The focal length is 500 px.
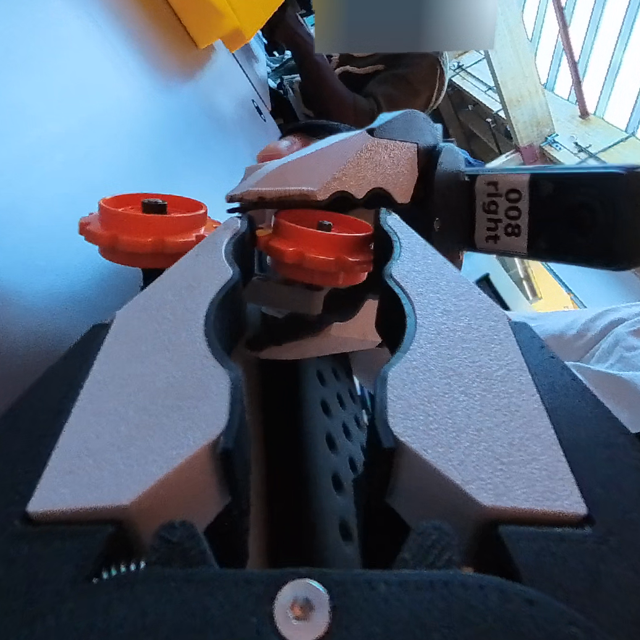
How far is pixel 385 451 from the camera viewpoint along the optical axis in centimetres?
7.5

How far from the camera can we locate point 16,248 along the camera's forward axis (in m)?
0.14

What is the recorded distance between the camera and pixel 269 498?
214 millimetres

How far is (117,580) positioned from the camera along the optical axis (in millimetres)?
56

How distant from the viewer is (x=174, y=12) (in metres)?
0.46

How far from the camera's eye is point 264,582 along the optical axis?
0.184 ft

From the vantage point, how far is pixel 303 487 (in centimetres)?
21.1

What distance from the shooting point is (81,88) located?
0.725ft

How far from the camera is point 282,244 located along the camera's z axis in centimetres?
13.6
